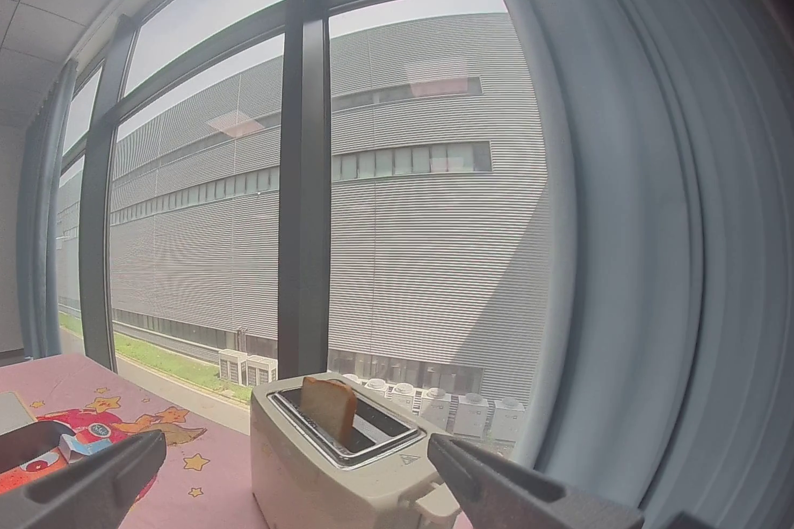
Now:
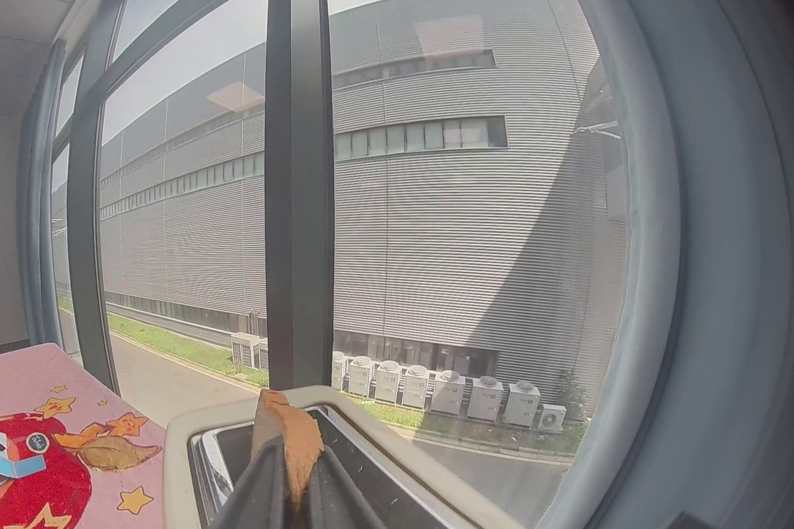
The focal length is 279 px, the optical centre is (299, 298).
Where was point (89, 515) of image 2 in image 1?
[163, 474]
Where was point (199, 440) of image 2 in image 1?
[274, 396]
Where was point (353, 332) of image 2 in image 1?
[340, 350]
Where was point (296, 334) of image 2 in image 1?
[301, 347]
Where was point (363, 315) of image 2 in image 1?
[351, 332]
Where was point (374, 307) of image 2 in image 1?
[361, 326]
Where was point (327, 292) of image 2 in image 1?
[325, 314]
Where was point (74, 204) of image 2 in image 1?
[88, 223]
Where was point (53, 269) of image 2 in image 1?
[58, 282]
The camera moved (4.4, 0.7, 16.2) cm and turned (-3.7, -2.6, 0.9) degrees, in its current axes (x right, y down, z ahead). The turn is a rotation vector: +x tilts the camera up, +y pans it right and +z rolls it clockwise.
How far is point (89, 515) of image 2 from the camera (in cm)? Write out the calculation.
In image 1: (163, 474)
Lens distortion: too large to triangulate
Depth by eye ≈ 20.4 cm
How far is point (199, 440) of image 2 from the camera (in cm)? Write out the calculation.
In image 1: (274, 396)
Lens distortion: too large to triangulate
Depth by eye ≈ 14.7 cm
